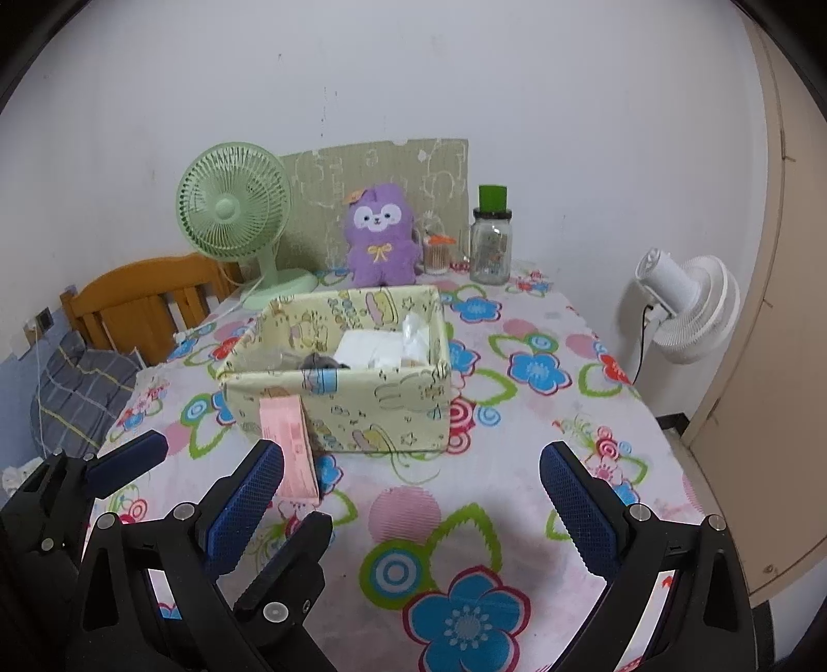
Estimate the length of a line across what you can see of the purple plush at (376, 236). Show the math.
Physical size ~ 12.7 cm
Edge pixels: (345, 240), (412, 232)
Apparent size = sqrt((412 - 345)**2 + (240 - 232)**2) = 67 px
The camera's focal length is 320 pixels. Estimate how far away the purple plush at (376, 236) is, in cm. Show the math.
Depth = focal length * physical size / apparent size = 320 * 12.7 / 67 = 60.7 cm
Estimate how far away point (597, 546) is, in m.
0.062
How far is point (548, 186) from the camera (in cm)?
58.3
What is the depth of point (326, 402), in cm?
24.0
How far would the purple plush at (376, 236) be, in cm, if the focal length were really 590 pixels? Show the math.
Depth = focal length * physical size / apparent size = 590 * 12.7 / 67 = 111.8 cm
